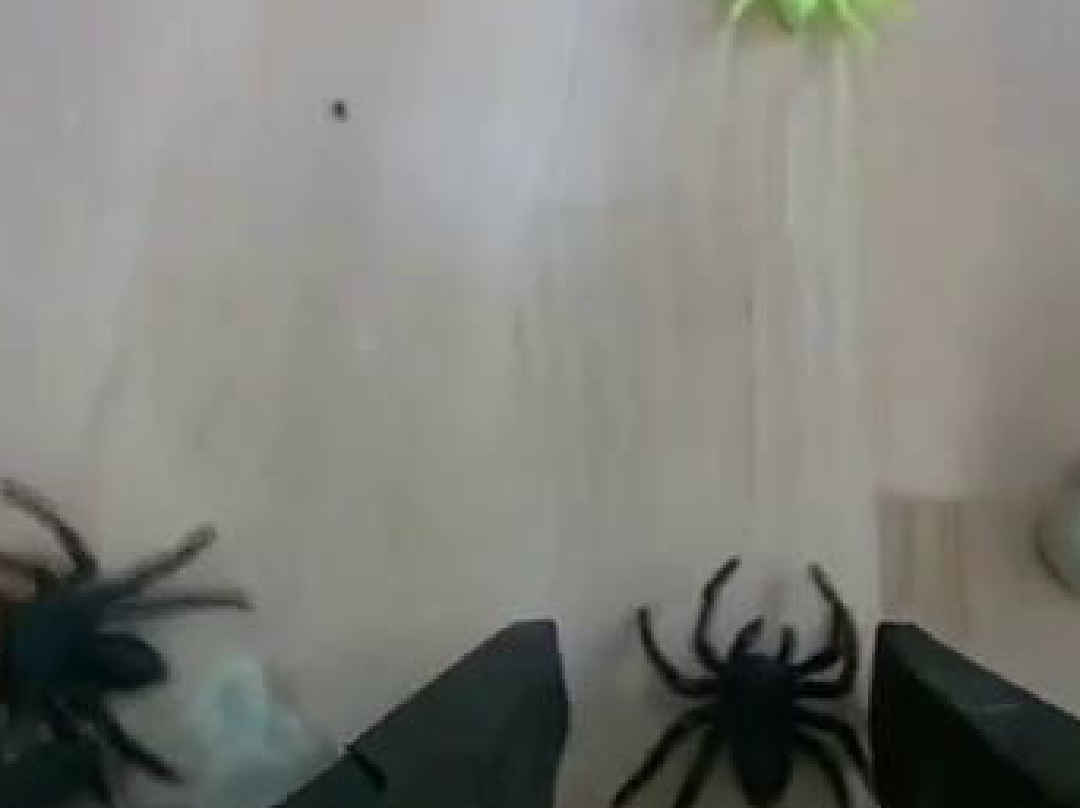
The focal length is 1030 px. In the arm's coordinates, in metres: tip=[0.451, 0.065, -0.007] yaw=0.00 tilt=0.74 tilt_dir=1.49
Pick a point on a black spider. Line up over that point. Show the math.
Black spider: pixel (756, 686)
Spot straight below the gripper: (733, 682)
Gap right in the picture: about 0.002 m
Gap up in the picture: about 0.000 m
Picture right, in the arm's axes = (cos(yaw), sin(yaw)) = (cos(0.00), sin(0.00)) = (1.000, 0.000)
Picture up, in the arm's axes = (-sin(yaw), cos(yaw)) = (0.000, 1.000)
Move = gap right * picture right + gap up * picture up = 0.002 * (1.000, 0.000) + 0.000 * (0.000, 1.000) = (0.002, 0.000) m
Target = tip + move = (0.451, 0.065) + (0.002, 0.000) = (0.453, 0.065) m
Length of the move = sqrt(0.002^2 + 0.000^2) = 0.002 m
Lined up before the move (within 0.02 m)? 0.002 < 0.02, so yes
